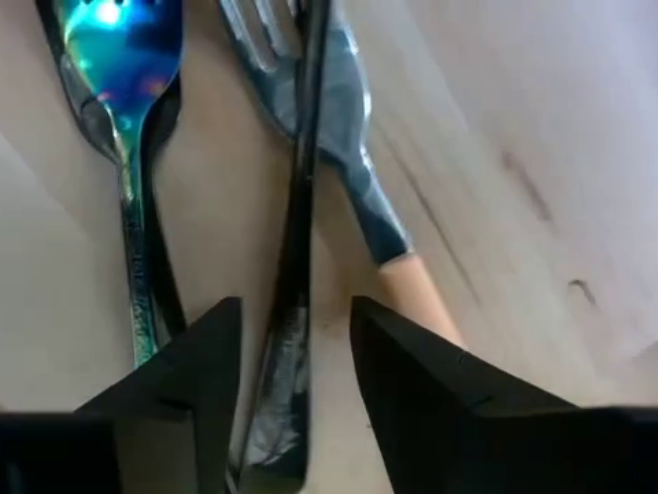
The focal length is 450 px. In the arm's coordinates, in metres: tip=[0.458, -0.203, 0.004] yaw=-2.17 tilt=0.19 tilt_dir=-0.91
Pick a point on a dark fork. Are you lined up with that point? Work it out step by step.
Dark fork: pixel (298, 206)
Where the gripper would land: (308, 321)
Gap right in the picture ≈ -0.002 m
Gap up in the picture ≈ 0.028 m
Picture right, in the arm's axes = (cos(yaw), sin(yaw)) = (cos(-2.17), sin(-2.17)) = (-0.564, -0.826)
Picture up, in the arm's axes = (-sin(yaw), cos(yaw)) = (0.826, -0.564)
Move = gap right × picture right + gap up × picture up = -0.002 × (-0.564, -0.826) + 0.028 × (0.826, -0.564) = (0.024, -0.014) m
Target = tip + move = (0.458, -0.203) + (0.024, -0.014) = (0.482, -0.217) m
Length of the move = √(0.024² + (-0.014)²) = 0.028 m
Lined up (within 0.02 m)? 0.028 ≥ 0.02, so no
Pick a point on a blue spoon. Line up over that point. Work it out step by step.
Blue spoon: pixel (124, 83)
Where the gripper would land: (308, 321)
Gap right in the picture ≈ -0.039 m
Gap up in the picture ≈ 0.053 m
Picture right, in the arm's axes = (cos(yaw), sin(yaw)) = (cos(-2.17), sin(-2.17)) = (-0.564, -0.826)
Picture up, in the arm's axes = (-sin(yaw), cos(yaw)) = (0.826, -0.564)
Move = gap right × picture right + gap up × picture up = -0.039 × (-0.564, -0.826) + 0.053 × (0.826, -0.564) = (0.066, 0.002) m
Target = tip + move = (0.458, -0.203) + (0.066, 0.002) = (0.524, -0.201) m
Length of the move = √(0.066² + 0.002²) = 0.066 m
Lined up before moving (within 0.02 m)? 0.066 ≥ 0.02, so no
